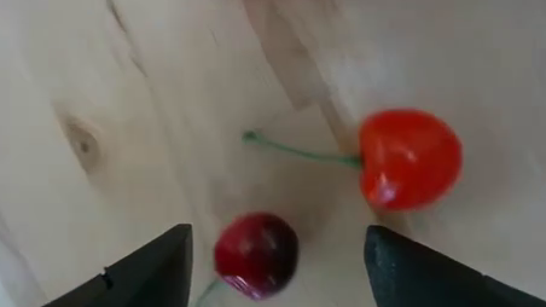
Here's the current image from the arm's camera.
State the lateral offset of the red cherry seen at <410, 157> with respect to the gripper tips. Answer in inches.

1.2 to the right

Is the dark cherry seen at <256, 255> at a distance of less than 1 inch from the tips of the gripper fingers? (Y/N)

Y

